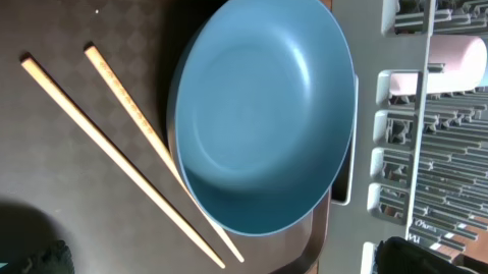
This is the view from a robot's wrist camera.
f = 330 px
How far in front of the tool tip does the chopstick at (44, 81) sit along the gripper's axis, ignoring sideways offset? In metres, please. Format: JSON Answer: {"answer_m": 0.127}
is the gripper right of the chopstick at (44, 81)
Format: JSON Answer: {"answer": true}
